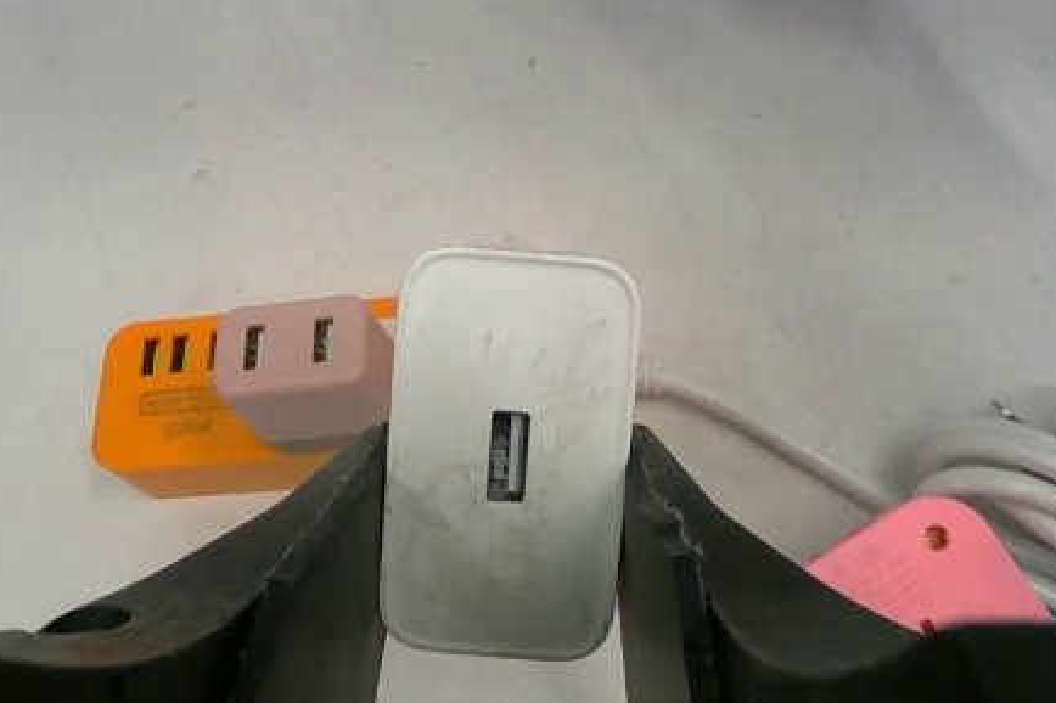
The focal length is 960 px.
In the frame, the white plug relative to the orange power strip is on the right.
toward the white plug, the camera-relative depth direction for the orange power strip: closer
